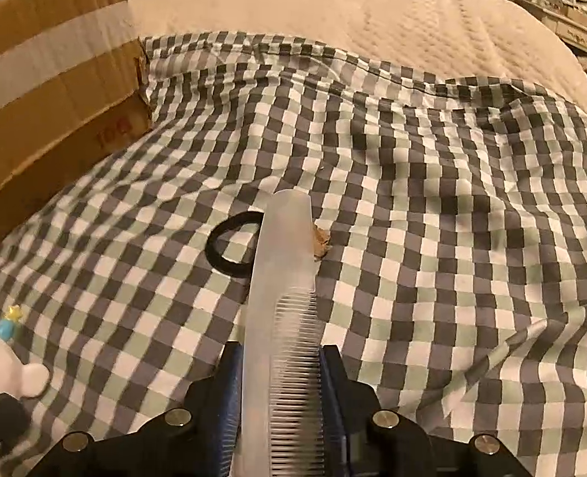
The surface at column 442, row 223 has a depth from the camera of 6.7 in.
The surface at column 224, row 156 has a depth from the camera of 8.2 in.
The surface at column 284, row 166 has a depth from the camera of 7.7 in.
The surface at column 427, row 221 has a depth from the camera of 6.7 in.
